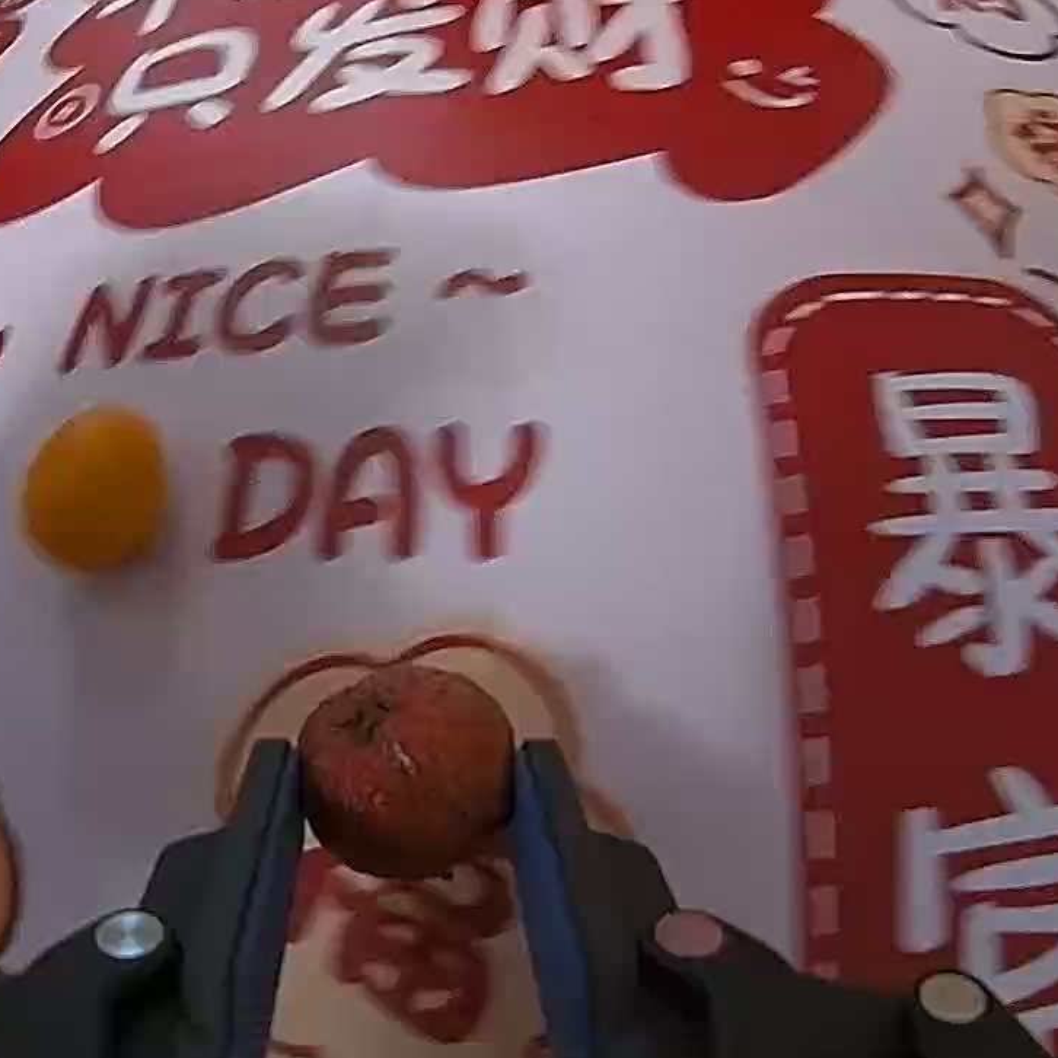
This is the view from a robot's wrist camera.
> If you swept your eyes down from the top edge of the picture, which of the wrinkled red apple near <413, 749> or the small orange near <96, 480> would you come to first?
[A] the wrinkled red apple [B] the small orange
B
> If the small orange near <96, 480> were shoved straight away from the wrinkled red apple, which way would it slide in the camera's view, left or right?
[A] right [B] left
B
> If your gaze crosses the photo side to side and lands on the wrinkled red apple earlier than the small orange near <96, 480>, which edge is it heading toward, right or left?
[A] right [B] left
B
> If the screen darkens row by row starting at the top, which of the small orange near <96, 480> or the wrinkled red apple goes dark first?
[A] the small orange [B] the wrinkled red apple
A
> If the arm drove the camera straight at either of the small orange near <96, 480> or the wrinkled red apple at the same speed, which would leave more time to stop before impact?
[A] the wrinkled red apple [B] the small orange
B
